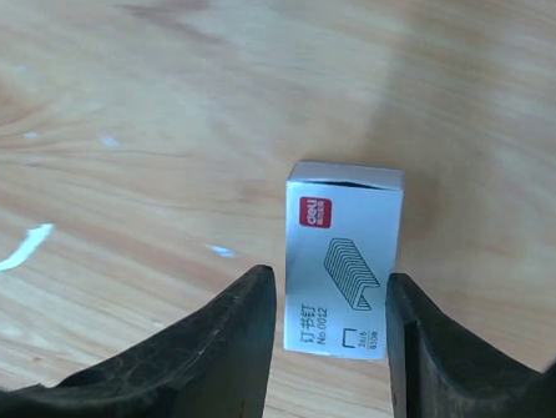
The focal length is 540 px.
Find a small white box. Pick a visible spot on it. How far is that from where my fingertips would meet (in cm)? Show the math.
Where the fingertips would meet: pixel (328, 280), depth ≈ 14.9 cm
Small white box: pixel (342, 196), depth ≈ 13.5 cm
Ahead = object depth − fingertip depth = 13.5 − 14.9 = -1.4 cm
Right of the fingertips ≈ 0.4 cm
Down from the fingertips ≈ -2.3 cm
Distance = √(ahead² + right² + down²) = √((-1.4)² + 0.4² + (-2.3)²) = 2.7 cm
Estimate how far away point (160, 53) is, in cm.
14.4
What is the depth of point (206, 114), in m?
0.150
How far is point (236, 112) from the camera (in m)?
0.148
